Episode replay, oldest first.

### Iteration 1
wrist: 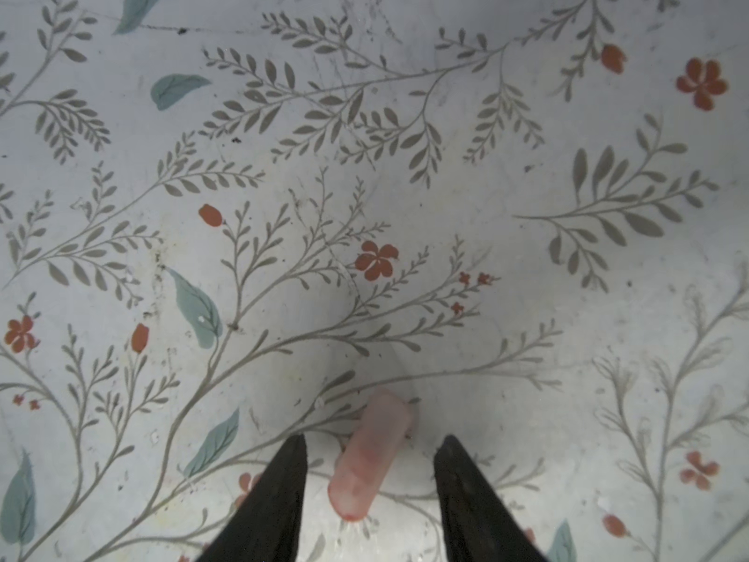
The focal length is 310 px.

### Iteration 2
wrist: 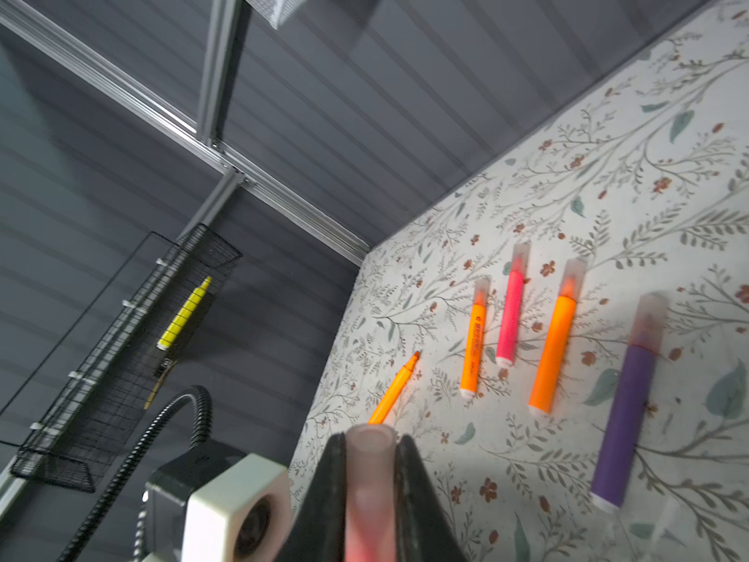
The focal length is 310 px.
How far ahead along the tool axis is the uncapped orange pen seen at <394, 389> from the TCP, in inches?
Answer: About 9.8 in
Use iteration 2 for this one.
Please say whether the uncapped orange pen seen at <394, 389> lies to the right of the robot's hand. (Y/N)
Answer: Y
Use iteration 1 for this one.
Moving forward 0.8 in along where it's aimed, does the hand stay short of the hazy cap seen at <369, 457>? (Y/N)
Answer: N
